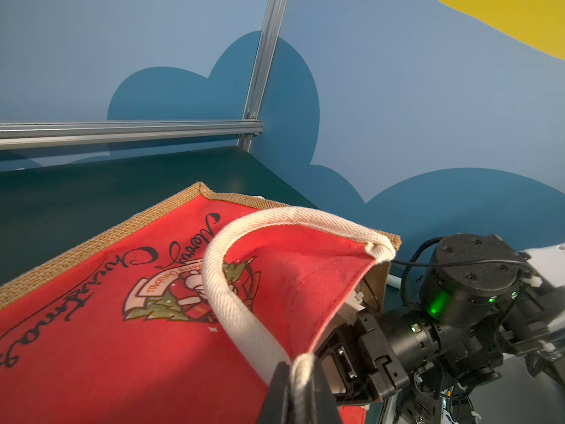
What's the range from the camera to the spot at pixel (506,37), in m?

~0.432 metres

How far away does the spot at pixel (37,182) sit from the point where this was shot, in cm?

~43.8 centimetres

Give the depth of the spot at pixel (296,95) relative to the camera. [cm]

~69.8 centimetres

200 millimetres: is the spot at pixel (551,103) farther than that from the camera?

Yes

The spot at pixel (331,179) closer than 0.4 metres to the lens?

No

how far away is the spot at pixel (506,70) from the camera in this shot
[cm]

~44.0 centimetres

